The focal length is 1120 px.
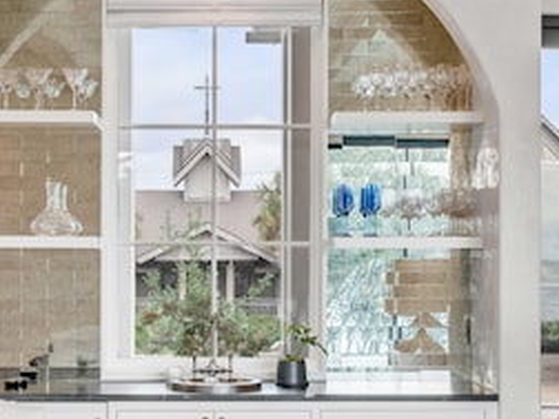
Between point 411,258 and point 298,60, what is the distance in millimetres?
998

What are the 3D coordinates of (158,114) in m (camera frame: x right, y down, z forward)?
(-0.53, -0.42, 4.93)

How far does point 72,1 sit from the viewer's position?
489 centimetres

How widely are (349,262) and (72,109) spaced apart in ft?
4.50

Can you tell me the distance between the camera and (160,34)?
195 inches

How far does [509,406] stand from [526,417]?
0.08m

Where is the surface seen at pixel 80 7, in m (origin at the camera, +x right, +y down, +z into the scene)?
(-0.87, -0.88, 4.90)

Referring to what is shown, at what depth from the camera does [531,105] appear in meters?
4.41

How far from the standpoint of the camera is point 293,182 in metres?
4.98

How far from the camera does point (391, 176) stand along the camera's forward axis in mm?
4930

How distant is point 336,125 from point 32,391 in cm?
163

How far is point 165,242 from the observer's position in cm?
489

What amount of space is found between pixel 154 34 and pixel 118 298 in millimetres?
1169

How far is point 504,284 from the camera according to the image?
4.36 meters

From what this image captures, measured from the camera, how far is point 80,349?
4.85 metres

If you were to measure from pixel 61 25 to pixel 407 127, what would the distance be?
156cm

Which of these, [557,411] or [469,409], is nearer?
[469,409]

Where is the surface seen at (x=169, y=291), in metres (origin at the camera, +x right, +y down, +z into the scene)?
(-0.48, 0.36, 4.89)

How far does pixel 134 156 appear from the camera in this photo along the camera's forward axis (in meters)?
4.92
